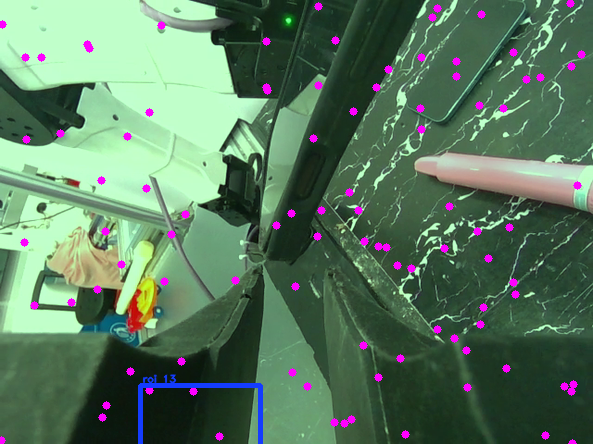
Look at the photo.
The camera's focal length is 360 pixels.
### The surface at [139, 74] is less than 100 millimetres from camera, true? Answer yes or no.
no

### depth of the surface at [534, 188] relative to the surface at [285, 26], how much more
about 71 millimetres

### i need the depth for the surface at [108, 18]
about 257 millimetres

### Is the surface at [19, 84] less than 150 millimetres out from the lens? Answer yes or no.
no

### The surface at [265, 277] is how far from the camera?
about 602 millimetres

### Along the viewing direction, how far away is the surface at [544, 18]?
about 372 millimetres

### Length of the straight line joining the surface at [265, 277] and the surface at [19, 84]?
about 408 millimetres

